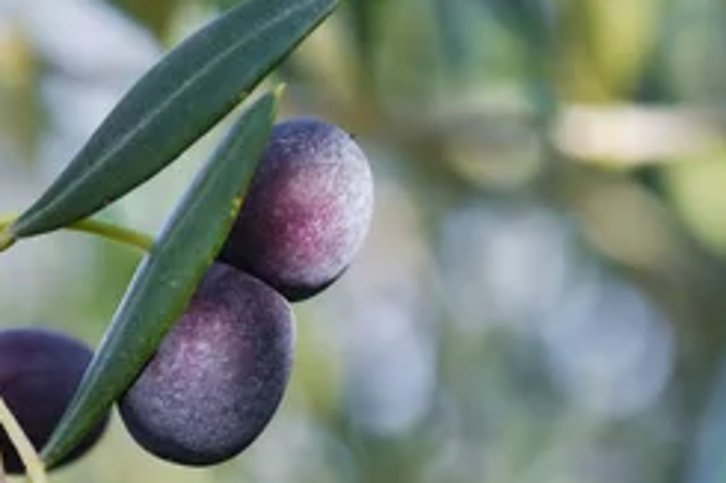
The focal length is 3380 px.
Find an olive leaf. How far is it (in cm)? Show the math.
Position in the image: (167, 277)
Endpoints: (54, 463), (277, 90)
Span in pixels = sqrt((277 - 54)^2 + (463 - 90)^2) = 435 px
Physical span ≈ 4.1 cm
Depth = focal length * physical span / span in pixels = 3380 * 4.1 / 435 = 31.9 cm
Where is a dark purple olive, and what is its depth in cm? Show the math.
Position in the image: (214, 371)
Endpoints: (161, 457), (268, 285)
Span in pixels = sqrt((268 - 161)^2 + (457 - 285)^2) = 203 px
Physical span ≈ 2.0 cm
Depth = focal length * physical span / span in pixels = 3380 * 2.0 / 203 = 33.3 cm
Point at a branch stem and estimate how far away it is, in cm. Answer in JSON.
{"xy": [19, 445], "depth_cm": 30.7}
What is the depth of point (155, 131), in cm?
32.5
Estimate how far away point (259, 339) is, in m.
0.329
